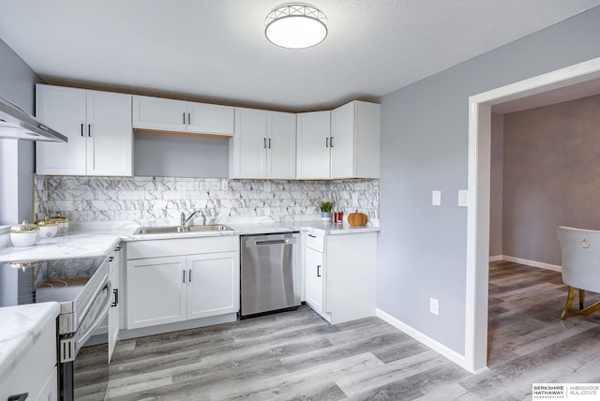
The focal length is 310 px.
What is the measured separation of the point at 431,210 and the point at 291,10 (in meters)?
1.85

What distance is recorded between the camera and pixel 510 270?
4.87 metres

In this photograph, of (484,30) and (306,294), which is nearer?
(484,30)

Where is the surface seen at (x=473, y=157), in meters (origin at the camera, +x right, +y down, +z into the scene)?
(1.25, -0.31, 2.19)

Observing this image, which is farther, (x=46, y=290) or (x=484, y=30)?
(x=484, y=30)

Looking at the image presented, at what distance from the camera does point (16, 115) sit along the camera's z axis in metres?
1.20

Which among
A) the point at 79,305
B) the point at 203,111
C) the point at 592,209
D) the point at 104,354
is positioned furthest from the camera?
the point at 592,209

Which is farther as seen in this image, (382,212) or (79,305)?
(382,212)

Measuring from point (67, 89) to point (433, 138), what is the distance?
3.14 meters

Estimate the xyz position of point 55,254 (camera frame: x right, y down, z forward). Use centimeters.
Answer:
(-145, 32, 181)

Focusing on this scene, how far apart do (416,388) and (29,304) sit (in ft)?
7.08

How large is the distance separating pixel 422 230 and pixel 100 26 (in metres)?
2.75

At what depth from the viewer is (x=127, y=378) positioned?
2.10 m

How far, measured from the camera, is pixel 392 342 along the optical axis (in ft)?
8.66

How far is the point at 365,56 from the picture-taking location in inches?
87.6

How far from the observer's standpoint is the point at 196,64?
2.36 meters

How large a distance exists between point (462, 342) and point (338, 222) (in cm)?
172

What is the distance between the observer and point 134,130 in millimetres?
3023

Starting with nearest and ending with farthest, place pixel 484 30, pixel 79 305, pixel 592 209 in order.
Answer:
1. pixel 79 305
2. pixel 484 30
3. pixel 592 209

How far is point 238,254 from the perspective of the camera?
9.78ft

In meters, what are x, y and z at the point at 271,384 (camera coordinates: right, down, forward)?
(-0.19, 1.24, 2.05)

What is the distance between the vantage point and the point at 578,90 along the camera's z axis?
3.93 meters

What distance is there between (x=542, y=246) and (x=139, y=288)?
5.79 meters
